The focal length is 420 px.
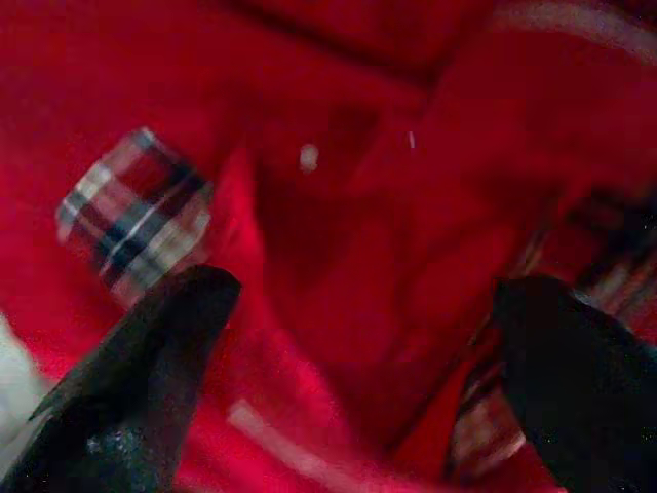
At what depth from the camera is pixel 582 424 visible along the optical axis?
0.232 feet

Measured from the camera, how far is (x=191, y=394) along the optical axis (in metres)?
0.079

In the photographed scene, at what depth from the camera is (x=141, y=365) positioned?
66 millimetres

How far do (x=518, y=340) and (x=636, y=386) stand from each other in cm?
3.0

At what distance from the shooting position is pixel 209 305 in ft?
0.278

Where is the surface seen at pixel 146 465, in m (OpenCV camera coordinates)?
(-0.027, 0.033, 0.062)

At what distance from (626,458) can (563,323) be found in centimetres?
2.4

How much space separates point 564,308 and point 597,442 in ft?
0.078

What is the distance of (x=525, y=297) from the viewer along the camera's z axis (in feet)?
0.303

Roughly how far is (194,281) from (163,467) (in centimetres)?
3.3

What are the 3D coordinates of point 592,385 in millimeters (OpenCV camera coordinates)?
(45, 24, 69)

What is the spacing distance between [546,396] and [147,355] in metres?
0.074

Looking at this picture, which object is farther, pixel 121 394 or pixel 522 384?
pixel 522 384

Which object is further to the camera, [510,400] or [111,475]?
[510,400]

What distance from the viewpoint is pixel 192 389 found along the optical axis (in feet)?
0.260

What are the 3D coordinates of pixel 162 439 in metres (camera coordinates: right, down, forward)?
(-0.026, 0.032, 0.067)

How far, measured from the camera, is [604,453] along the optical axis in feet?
0.214

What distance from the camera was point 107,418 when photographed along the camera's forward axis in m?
0.059

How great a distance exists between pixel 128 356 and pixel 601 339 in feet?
0.256

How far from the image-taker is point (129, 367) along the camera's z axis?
2.54 inches

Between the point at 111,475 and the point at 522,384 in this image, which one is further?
the point at 522,384
